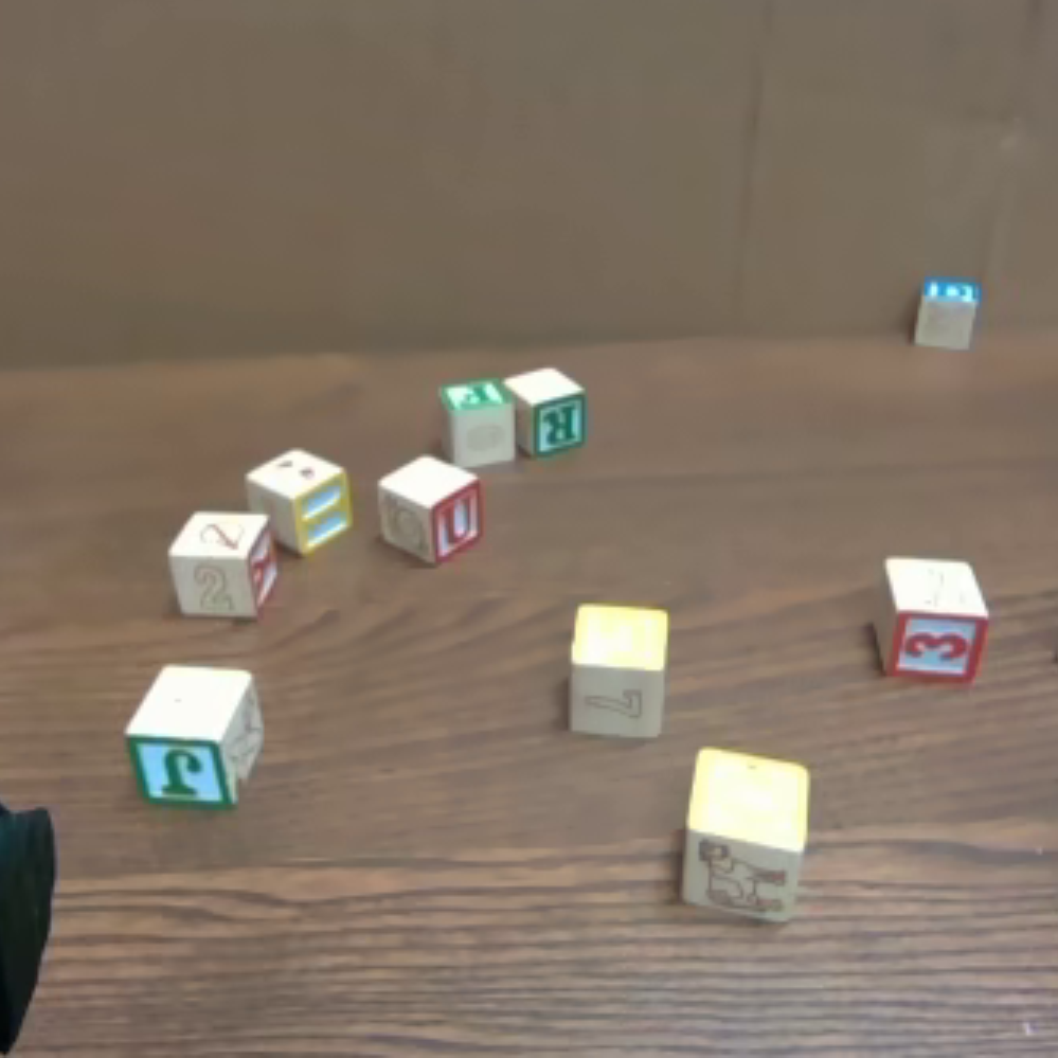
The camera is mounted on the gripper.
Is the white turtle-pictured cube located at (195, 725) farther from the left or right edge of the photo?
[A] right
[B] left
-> A
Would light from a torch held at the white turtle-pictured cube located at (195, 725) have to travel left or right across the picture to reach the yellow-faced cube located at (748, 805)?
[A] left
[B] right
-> B
